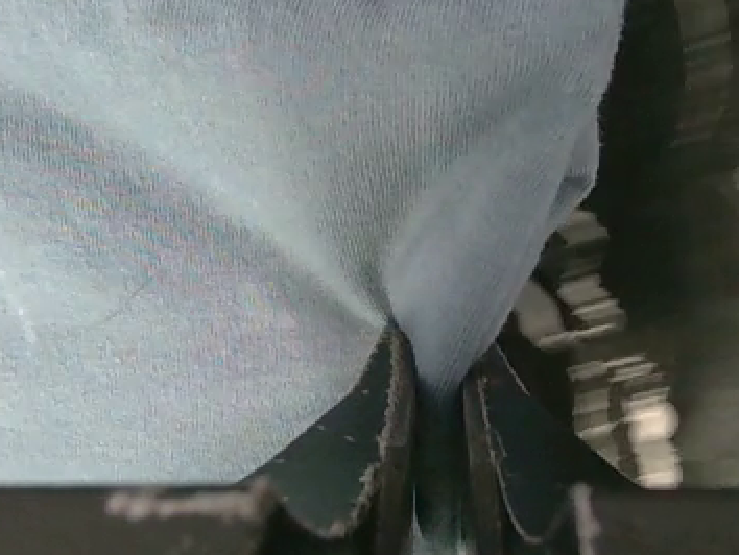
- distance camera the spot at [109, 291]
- From the viewpoint of this photo, the spot at [109, 291] is 5.7 inches away.
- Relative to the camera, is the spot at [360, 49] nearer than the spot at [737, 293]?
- Yes
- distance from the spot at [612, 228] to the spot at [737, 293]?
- As the crow flies, the spot at [612, 228] to the spot at [737, 293] is 1.0 inches.
